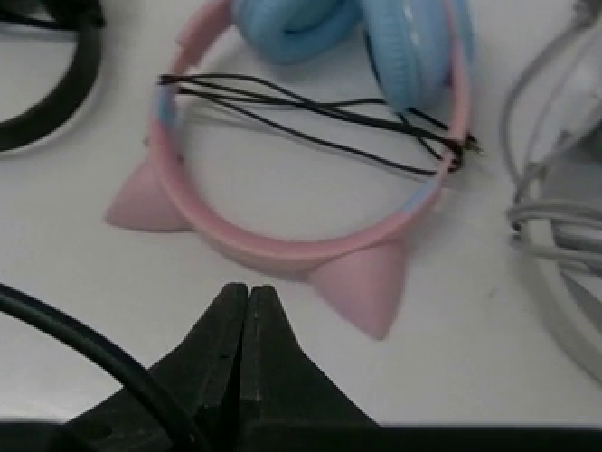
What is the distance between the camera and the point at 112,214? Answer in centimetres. approx. 40.1 centimetres
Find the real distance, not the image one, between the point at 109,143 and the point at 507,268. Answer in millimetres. approx. 242 millimetres
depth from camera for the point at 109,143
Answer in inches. approx. 16.9 inches
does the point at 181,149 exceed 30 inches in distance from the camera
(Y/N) N
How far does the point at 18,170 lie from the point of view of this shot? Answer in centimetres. approx. 42.5 centimetres
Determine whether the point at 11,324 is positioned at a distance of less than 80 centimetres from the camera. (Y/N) Y
